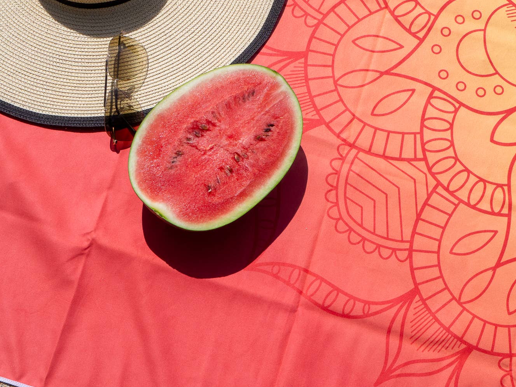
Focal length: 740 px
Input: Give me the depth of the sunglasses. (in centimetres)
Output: 93.1 cm.
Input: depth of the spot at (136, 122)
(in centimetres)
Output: 93.9 cm.
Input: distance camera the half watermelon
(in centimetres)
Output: 91.6 cm.
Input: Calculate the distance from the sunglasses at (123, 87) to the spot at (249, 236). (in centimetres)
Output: 24.9 cm.
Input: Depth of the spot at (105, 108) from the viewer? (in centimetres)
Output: 93.7 cm.
